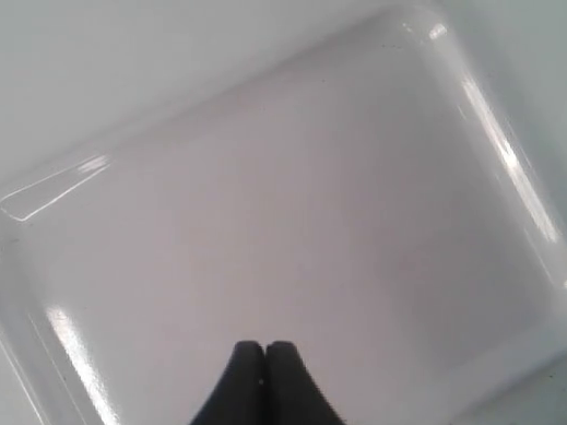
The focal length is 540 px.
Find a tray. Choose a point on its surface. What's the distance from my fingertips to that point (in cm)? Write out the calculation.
Where the fingertips would meet: at (265, 381), depth ≈ 12.0 cm
Tray: at (292, 219), depth ≈ 27.0 cm
Forward = object depth - fingertip depth = 27.0 - 12.0 = 15.0 cm
Right of the fingertips ≈ 1.6 cm
Down from the fingertips ≈ -4.1 cm
Straight-line distance = √(forward² + right² + down²) = √(15.0² + 1.6² + (-4.1)²) = 15.6 cm
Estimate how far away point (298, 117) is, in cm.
27.3
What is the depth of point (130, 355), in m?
0.26
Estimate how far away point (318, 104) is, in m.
0.27
